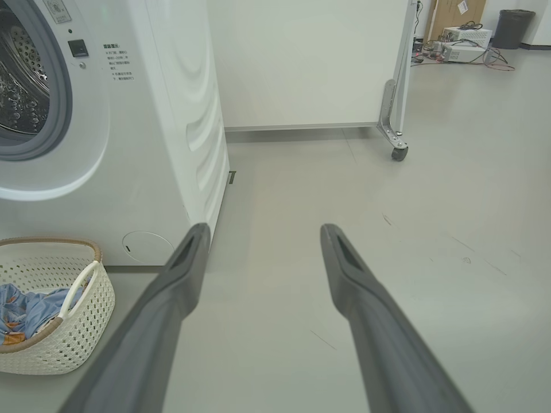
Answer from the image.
Find the depth of the white wheeled partition at (306, 57). Tell me briefly.
Roughly 0.987m.
Tell me if the dark bin at (512, 26) is nearer to the camera than 4m.
Yes.
I need to know if the spot at (125, 332) is closer than 0.037m to the camera.
No.
Please report the distance between the lens and the spot at (251, 198). Answer in a sentence.
It's roughly 0.888m from the lens.
What depth would a depth sensor at the camera report for the spot at (441, 181)? Tell me briefly.
Depth: 0.925m.
Let me know the depth of the spot at (8, 287). Tell me briefly.
Depth: 0.505m.
Distance of the spot at (433, 34) from the lens? Answer in a sentence.
The spot at (433, 34) sits about 2.650m away.
